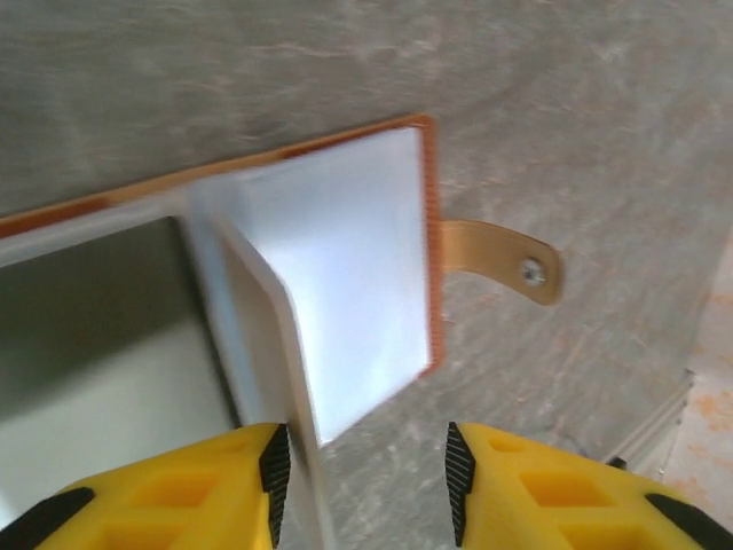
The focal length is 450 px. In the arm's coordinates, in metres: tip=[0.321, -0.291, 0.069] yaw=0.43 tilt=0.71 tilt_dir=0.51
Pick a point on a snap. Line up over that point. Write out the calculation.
Snap: pixel (534, 273)
Going straight down, the gripper lands at: (268, 360)
Error right in the image: about 0.085 m
Error up in the image: about 0.010 m
Image right, in the arm's axes = (cos(yaw), sin(yaw)) = (cos(0.43), sin(0.43)) = (0.909, 0.417)
Image up, in the arm's axes = (-sin(yaw), cos(yaw)) = (-0.417, 0.909)
Move = error right * image right + error up * image up = 0.085 * (0.909, 0.417) + 0.010 * (-0.417, 0.909) = (0.073, 0.045) m
New position = tip + move = (0.321, -0.291) + (0.073, 0.045) = (0.394, -0.246) m
Length of the move = sqrt(0.073^2 + 0.045^2) = 0.086 m
Already lined up (within 0.02 m)? 0.086 >= 0.02, so no
